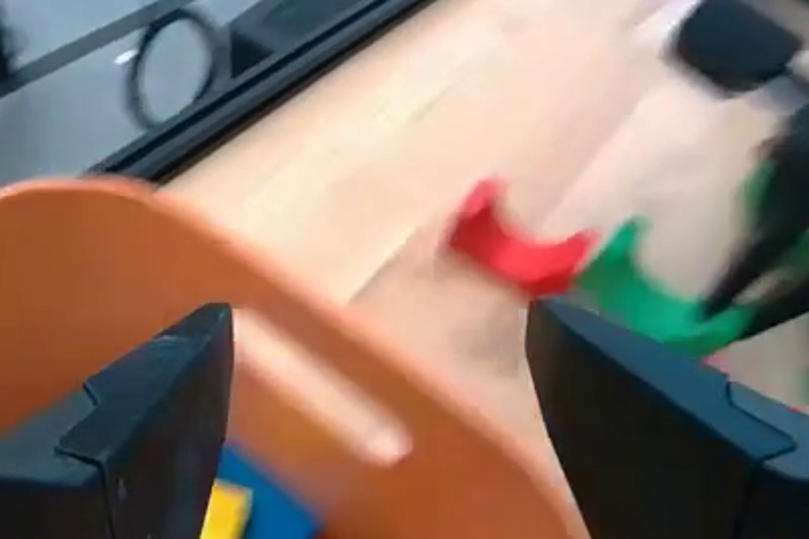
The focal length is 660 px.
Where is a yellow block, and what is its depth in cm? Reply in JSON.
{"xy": [230, 499], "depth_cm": 21.0}
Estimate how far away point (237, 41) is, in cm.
89.4
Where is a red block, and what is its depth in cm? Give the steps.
Pixel: (539, 267)
Edges: (461, 209), (576, 273)
Size in the image = sqrt((576 - 461)^2 + (273 - 209)^2) = 132 px
Real size: about 5.9 cm
Distance from the camera = focal length * real size / size in the image = 660 * 5.9 / 132 = 29.5 cm
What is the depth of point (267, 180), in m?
0.34
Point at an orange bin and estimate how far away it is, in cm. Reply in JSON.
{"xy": [87, 259], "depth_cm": 18.7}
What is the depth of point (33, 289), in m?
0.19
